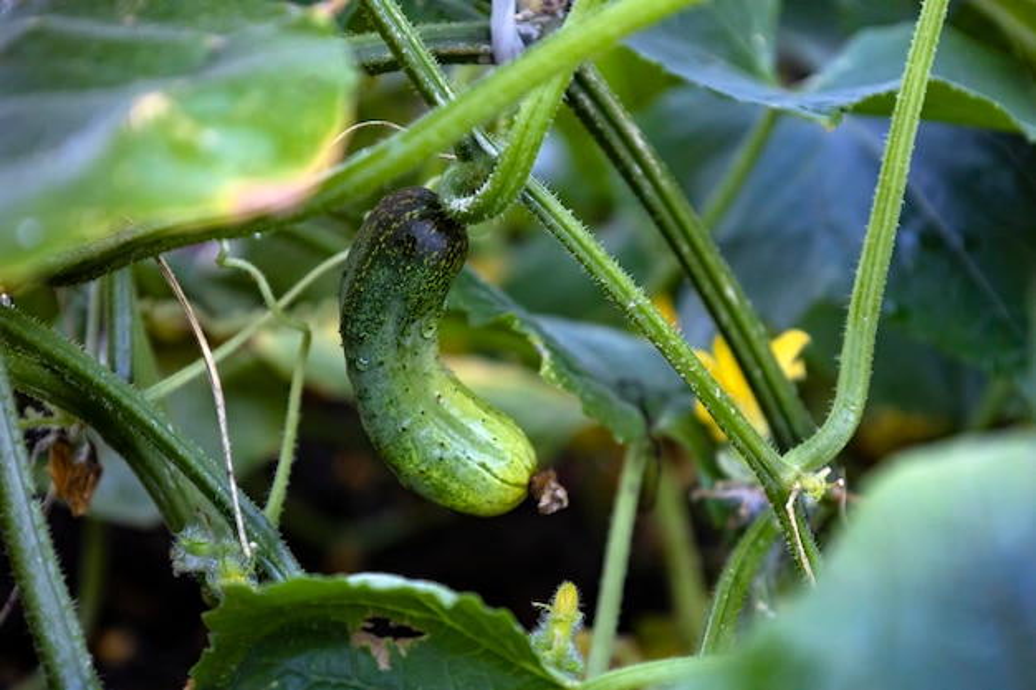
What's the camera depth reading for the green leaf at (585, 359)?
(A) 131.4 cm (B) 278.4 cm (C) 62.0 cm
(C)

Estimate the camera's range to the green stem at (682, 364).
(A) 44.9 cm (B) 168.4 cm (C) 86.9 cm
(A)

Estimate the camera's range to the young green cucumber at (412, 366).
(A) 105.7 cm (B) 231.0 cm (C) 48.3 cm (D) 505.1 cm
(C)

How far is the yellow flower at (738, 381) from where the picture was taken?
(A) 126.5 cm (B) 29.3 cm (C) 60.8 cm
(C)

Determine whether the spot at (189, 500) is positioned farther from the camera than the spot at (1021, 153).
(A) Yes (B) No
(B)

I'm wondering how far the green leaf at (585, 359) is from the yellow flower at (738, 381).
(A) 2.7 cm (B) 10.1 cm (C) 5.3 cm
(C)

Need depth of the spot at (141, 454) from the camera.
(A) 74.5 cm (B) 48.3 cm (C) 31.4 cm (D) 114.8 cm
(B)

